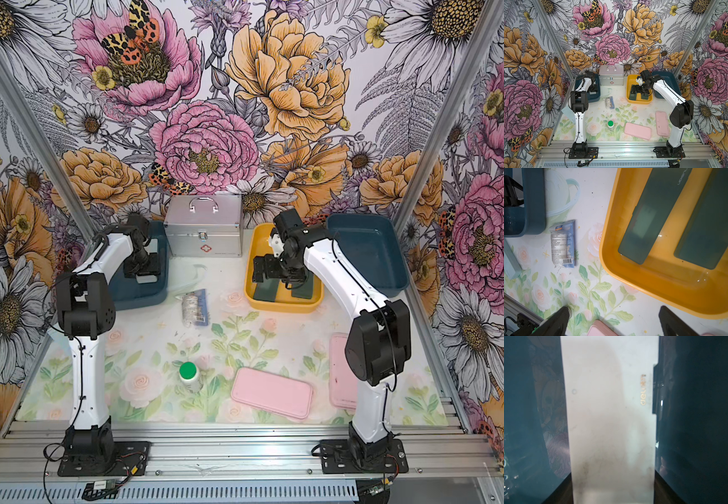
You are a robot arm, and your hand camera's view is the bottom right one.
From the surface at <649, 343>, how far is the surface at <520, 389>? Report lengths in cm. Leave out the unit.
13.5
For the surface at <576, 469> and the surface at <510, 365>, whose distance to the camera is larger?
surface at <510, 365>
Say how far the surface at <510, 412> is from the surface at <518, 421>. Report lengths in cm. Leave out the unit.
1.3
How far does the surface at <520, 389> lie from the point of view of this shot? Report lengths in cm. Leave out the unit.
10.2
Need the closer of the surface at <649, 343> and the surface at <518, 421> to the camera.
surface at <649, 343>
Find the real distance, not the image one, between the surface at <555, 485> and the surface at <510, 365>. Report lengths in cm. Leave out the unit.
14.5
